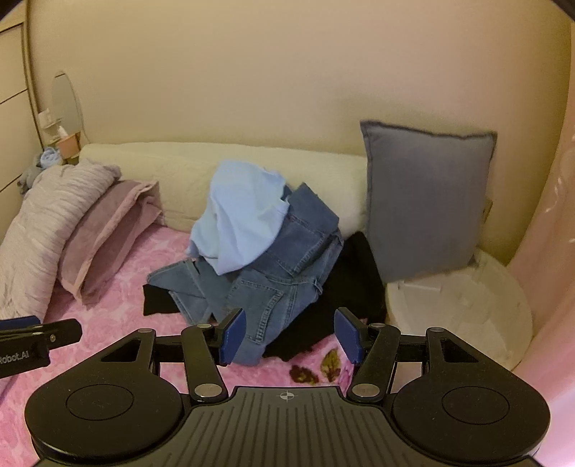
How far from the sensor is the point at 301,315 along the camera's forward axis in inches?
23.49

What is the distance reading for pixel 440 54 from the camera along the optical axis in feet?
1.582

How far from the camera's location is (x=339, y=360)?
0.563m

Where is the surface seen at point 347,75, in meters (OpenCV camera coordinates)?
(0.185, -0.494, 0.636)

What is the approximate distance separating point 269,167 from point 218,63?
43.1 centimetres

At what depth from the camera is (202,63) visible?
73.7cm

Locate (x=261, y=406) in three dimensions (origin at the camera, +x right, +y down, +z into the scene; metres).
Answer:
(-0.005, 0.037, 0.054)

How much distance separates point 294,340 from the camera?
57.5cm

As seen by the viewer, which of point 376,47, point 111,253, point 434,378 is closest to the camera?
point 434,378

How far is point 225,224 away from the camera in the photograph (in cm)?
61.9

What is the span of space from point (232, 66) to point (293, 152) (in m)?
0.372

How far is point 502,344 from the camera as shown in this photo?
0.510 metres

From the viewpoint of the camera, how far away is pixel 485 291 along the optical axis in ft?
2.152

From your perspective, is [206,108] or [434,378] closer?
[434,378]

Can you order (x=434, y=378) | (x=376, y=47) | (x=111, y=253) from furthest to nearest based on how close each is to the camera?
(x=111, y=253)
(x=376, y=47)
(x=434, y=378)

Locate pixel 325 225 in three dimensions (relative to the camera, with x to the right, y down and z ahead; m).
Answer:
(0.096, -0.052, 0.607)

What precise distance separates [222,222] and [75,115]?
140.5cm

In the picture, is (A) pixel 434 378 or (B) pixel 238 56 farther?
(B) pixel 238 56

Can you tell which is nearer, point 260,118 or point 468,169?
point 468,169

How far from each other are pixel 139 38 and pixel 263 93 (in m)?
0.630

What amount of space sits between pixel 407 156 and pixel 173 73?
0.867 meters

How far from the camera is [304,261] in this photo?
61.3 cm

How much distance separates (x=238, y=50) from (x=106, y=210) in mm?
682
